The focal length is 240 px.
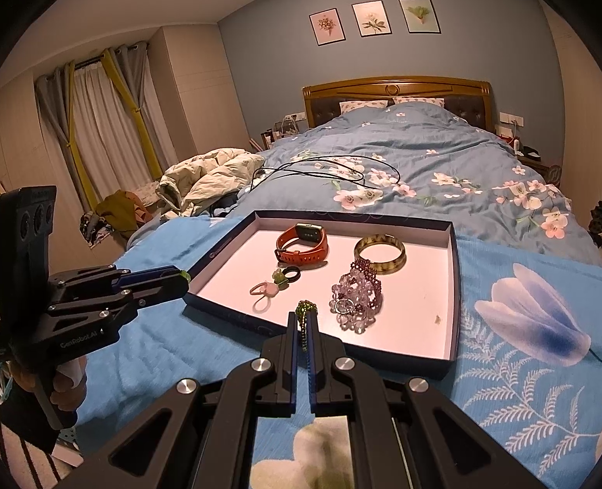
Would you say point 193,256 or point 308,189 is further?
point 308,189

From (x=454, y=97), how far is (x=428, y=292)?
2.10 m

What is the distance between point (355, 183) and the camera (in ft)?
2.15

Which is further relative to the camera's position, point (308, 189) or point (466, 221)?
point (308, 189)

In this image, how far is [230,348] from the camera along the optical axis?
0.21 meters

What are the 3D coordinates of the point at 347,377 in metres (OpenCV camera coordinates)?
(0.016, 0.044, 0.069)

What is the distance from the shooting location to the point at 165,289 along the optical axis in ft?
0.49

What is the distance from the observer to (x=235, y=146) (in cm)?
269.6

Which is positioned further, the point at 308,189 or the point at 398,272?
the point at 308,189

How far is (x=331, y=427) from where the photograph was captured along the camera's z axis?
0.429 feet

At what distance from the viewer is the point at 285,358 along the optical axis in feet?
0.27

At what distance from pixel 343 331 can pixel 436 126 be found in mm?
1569

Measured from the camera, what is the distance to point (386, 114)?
1527 mm

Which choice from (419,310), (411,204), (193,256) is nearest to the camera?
(419,310)

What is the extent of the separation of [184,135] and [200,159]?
1.67m

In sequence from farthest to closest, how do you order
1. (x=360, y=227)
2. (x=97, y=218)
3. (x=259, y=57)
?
(x=259, y=57)
(x=97, y=218)
(x=360, y=227)

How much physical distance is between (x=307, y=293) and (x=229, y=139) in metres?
2.83

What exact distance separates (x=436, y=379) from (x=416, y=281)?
110 mm

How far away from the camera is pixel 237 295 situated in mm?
270

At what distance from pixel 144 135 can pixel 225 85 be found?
112.6cm

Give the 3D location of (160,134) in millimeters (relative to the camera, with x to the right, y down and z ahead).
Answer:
(-1580, -1279, 2162)

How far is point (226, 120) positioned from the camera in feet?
8.15

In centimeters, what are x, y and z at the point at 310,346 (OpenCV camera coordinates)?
(0.4, 4.1, 9.0)
